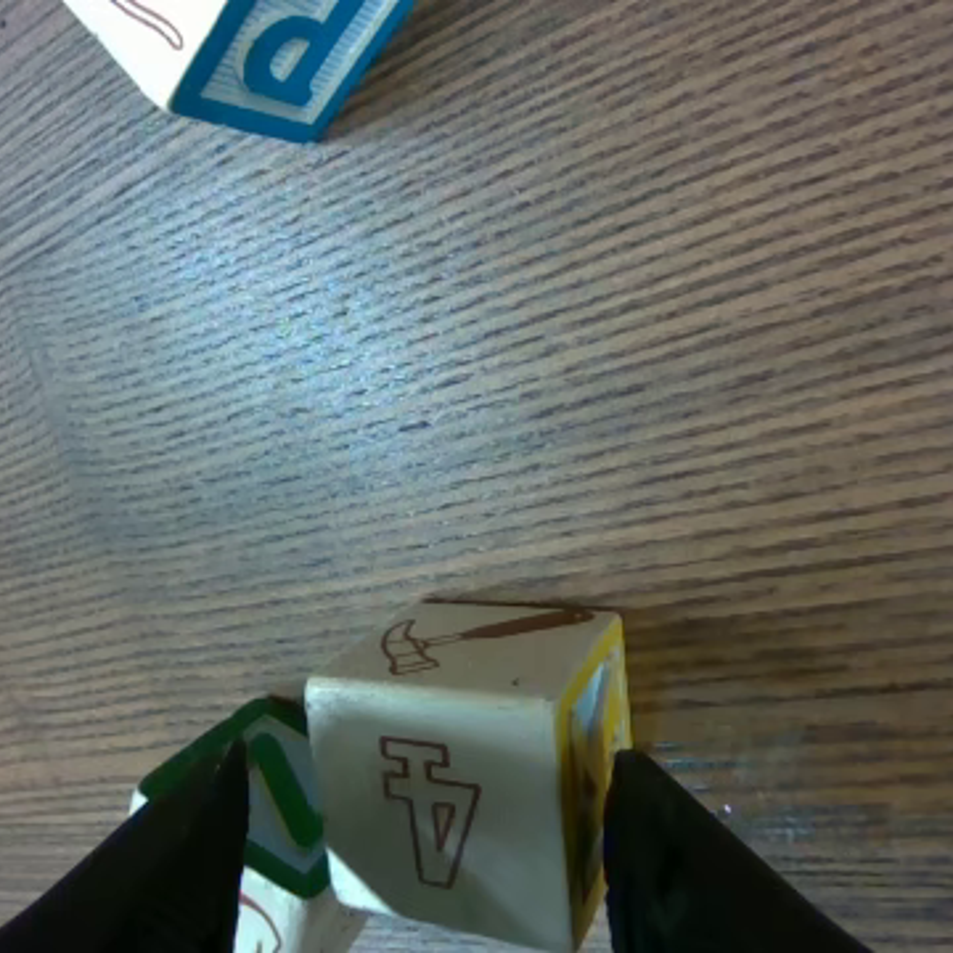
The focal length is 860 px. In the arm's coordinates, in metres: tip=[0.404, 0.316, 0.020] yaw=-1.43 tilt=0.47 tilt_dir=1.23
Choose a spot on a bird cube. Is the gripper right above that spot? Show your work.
Bird cube: pixel (467, 710)
Spot straight below the gripper: (424, 790)
Error right in the image ≈ 0.005 m
Error up in the image ≈ 0.010 m
Image right, in the arm's axes = (cos(yaw), sin(yaw)) = (cos(-1.43), sin(-1.43)) = (0.140, -0.990)
Image up, in the arm's axes = (-sin(yaw), cos(yaw)) = (0.990, 0.140)
Move = error right × image right + error up × image up = 0.005 × (0.140, -0.990) + 0.010 × (0.990, 0.140) = (0.011, -0.004) m
Target = tip + move = (0.404, 0.316) + (0.011, -0.004) = (0.415, 0.312) m
Length of the move = √(0.011² + (-0.004)²) = 0.012 m
Lined up (within 0.02 m)? 0.012 < 0.02, so yes
